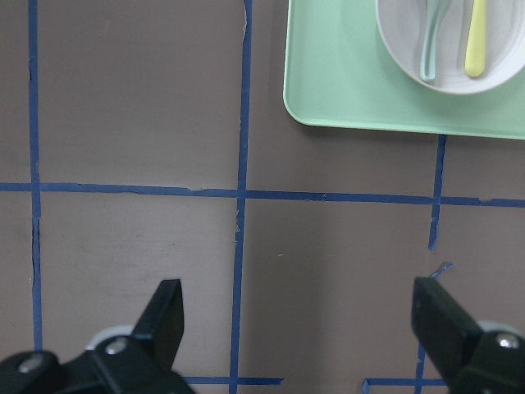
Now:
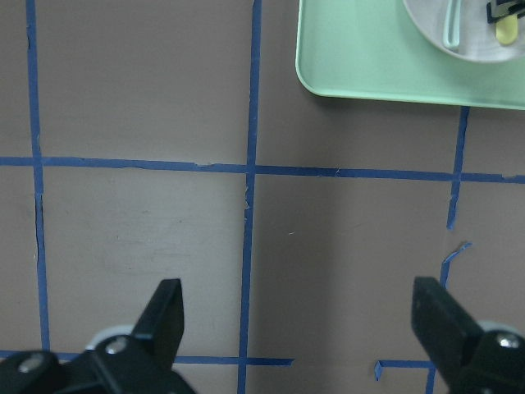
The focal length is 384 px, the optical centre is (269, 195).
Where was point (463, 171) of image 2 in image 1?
[442, 194]
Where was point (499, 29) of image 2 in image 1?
[468, 64]
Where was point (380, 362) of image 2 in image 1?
[367, 380]
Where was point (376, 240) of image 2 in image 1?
[362, 261]
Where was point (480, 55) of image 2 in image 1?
[453, 87]
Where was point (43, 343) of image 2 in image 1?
hidden
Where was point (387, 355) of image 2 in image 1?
[374, 373]
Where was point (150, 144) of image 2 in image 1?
[145, 170]
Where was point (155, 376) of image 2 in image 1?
on the gripper
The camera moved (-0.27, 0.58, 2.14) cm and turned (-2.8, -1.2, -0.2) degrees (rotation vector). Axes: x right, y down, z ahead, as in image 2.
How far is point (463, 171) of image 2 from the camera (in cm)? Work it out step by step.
Match in image 1: (442, 194)
Lens distortion: small
With the camera's turn undone = (442, 194) rotated by (2.8, 1.2, 0.2) degrees = (452, 176)
Disparity in x = 452 - 463 = -11 px
Pixels from centre = 452 - 269 = 183 px
Depth = (focal length * move right - pixels from centre * move ahead) / disparity = (384 * (-0.27) - 183 * 2.14) / (-11) = (-103.68 - 391.62) / (-11) = -495.3 / (-11) = 45.0 cm
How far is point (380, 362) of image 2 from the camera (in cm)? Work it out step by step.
Match in image 1: (367, 380)
Lens distortion: small
With the camera's turn undone = (367, 380) rotated by (2.8, 1.2, 0.2) degrees = (373, 359)
Disparity in x = 373 - 380 = -7 px, too small to triangulate
Depth ≈ 48.2 cm
